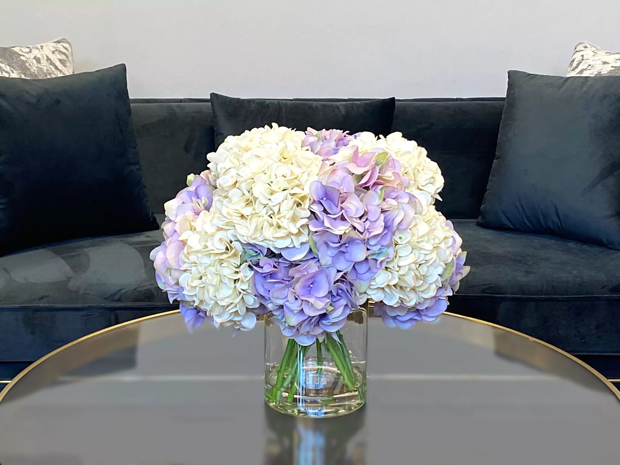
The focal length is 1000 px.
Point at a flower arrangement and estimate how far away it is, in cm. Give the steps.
Position in the image: (309, 235)
Edges: (153, 250), (453, 228)
Apparent size = √((453 − 153)² + (250 − 228)²) = 301 px
Physical size ≈ 39.2 cm
Depth = focal length × physical size ÷ apparent size = 1000 × 39.2 ÷ 301 = 130.2 cm
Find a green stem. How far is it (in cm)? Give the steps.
Position in the image: (282, 368)
Edges: (272, 400), (292, 339)
Apparent size = √((292 − 272)² + (400 − 339)²) = 64 px
Physical size ≈ 9.2 cm
Depth = focal length × physical size ÷ apparent size = 1000 × 9.2 ÷ 64 = 143.8 cm
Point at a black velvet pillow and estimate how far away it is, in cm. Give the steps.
Position in the image: (300, 115)
Edges: (213, 115), (393, 115)
Apparent size = 393 − 213 = 180 px
Physical size ≈ 46.5 cm
Depth = focal length × physical size ÷ apparent size = 1000 × 46.5 ÷ 180 = 258.3 cm
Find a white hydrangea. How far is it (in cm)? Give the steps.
Position in the image: (265, 186)
Edges: (261, 128), (267, 246)
Apparent size = √((267 − 261)² + (246 − 128)²) = 118 px
Physical size ≈ 15.1 cm
Depth = focal length × physical size ÷ apparent size = 1000 × 15.1 ÷ 118 = 128.0 cm
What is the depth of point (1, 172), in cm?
219.1
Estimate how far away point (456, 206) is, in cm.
268.3
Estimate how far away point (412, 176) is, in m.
1.358
